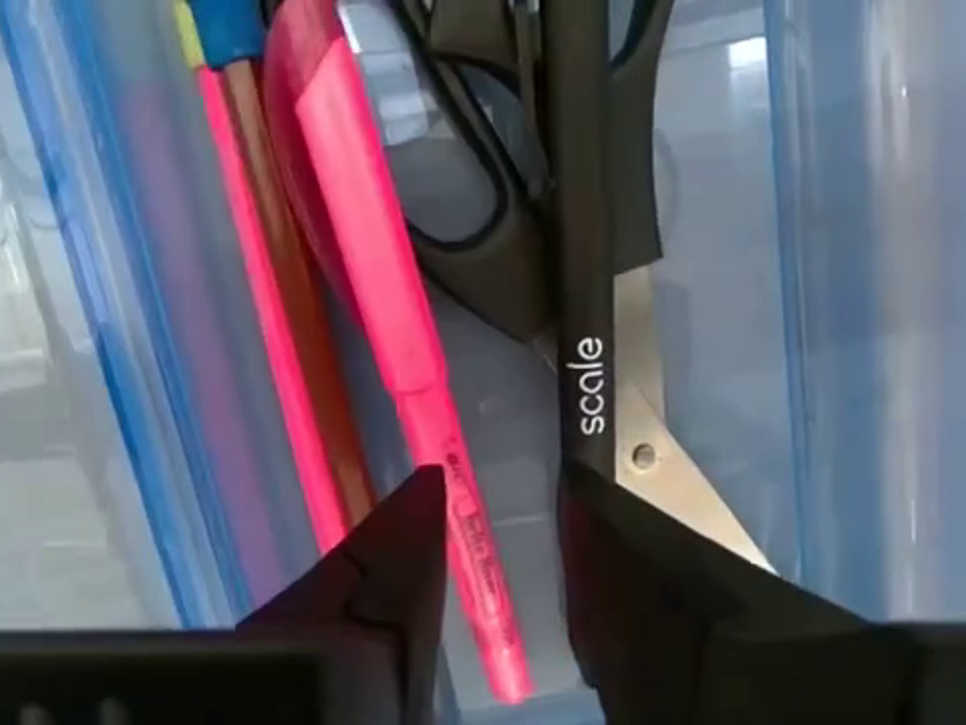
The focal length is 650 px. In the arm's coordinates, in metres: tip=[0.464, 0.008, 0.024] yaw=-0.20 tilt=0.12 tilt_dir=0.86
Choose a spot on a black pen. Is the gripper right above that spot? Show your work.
Black pen: at (578, 202)
Going straight down, the gripper lands at: (475, 430)
Offset right in the image ≈ 0.015 m
Offset up in the image ≈ 0.046 m
Image right, in the arm's axes = (cos(yaw), sin(yaw)) = (cos(-0.20), sin(-0.20)) = (0.980, -0.199)
Image up, in the arm's axes = (-sin(yaw), cos(yaw)) = (0.199, 0.980)
Move = offset right · image right + offset up · image up = 0.015 · (0.980, -0.199) + 0.046 · (0.199, 0.980) = (0.024, 0.042) m
Goal = tip + move = (0.464, 0.008) + (0.024, 0.042) = (0.488, 0.050) m
Distance to move = √(0.024² + 0.042²) = 0.048 m
Lined up (within 0.02 m)? 0.048 ≥ 0.02, so no
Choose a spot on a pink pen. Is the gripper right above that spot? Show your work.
Pink pen: at (369, 222)
Going straight down, the gripper lands at: (475, 430)
Offset right in the image ≈ -0.020 m
Offset up in the image ≈ 0.043 m
Image right, in the arm's axes = (cos(yaw), sin(yaw)) = (cos(-0.20), sin(-0.20)) = (0.980, -0.199)
Image up, in the arm's axes = (-sin(yaw), cos(yaw)) = (0.199, 0.980)
Move = offset right · image right + offset up · image up = -0.020 · (0.980, -0.199) + 0.043 · (0.199, 0.980) = (-0.011, 0.046) m
Goal = tip + move = (0.464, 0.008) + (-0.011, 0.046) = (0.453, 0.054) m
Distance to move = √((-0.011)² + 0.046²) = 0.047 m
Lined up (within 0.02 m)? 0.047 ≥ 0.02, so no
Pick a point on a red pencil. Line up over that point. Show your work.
Red pencil: at (260, 278)
Going straight down, the gripper lands at: (475, 430)
Offset right in the image ≈ -0.040 m
Offset up in the image ≈ 0.033 m
Image right, in the arm's axes = (cos(yaw), sin(yaw)) = (cos(-0.20), sin(-0.20)) = (0.980, -0.199)
Image up, in the arm's axes = (-sin(yaw), cos(yaw)) = (0.199, 0.980)
Move = offset right · image right + offset up · image up = -0.040 · (0.980, -0.199) + 0.033 · (0.199, 0.980) = (-0.033, 0.040) m
Goal = tip + move = (0.464, 0.008) + (-0.033, 0.040) = (0.431, 0.048) m
Distance to move = √((-0.033)² + 0.040²) = 0.052 m
Lined up before the move (within 0.02 m)? 0.052 ≥ 0.02, so no
